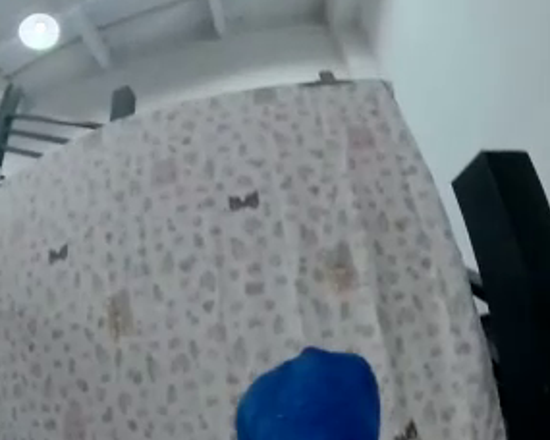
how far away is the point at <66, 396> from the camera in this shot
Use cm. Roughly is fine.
About 61 cm
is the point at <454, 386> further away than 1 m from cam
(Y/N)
N
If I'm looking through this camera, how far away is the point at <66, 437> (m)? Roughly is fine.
About 0.56 m
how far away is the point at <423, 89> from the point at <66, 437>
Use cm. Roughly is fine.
About 361 cm
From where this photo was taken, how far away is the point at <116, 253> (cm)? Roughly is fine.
About 77 cm
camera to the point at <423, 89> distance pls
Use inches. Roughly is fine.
About 111 in
